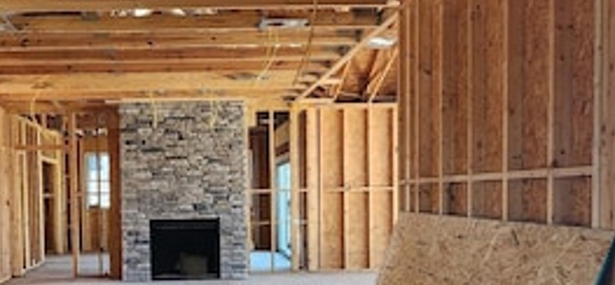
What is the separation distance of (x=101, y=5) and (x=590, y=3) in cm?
374

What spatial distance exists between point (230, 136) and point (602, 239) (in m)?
8.06

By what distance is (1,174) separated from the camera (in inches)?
397

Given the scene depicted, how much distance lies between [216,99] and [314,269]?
351 cm

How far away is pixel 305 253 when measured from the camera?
11559mm

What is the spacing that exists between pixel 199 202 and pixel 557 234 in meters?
7.76

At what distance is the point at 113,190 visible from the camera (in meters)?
10.6

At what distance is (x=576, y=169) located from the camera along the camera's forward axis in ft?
10.7

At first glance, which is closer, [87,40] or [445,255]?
[445,255]

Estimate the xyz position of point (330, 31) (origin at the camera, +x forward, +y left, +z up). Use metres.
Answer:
(7.00, -0.19, 1.14)

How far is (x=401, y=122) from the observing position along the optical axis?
5.51 metres

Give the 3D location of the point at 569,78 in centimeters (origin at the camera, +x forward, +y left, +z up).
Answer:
(336, -121, 28)

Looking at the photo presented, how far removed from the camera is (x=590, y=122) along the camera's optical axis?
126 inches

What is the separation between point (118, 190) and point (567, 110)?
8.51 meters

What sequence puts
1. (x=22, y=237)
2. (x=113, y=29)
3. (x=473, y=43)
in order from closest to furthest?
(x=473, y=43), (x=113, y=29), (x=22, y=237)

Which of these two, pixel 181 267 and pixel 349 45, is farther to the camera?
pixel 181 267

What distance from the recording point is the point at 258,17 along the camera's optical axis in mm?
6346

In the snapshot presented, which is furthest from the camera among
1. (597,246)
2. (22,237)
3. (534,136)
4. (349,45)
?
(22,237)

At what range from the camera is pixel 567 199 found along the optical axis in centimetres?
337

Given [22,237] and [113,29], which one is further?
[22,237]

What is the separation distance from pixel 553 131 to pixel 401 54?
2.37 meters

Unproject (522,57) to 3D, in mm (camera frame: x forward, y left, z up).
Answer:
(3772, -1121, 437)

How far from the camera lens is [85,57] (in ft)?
25.5
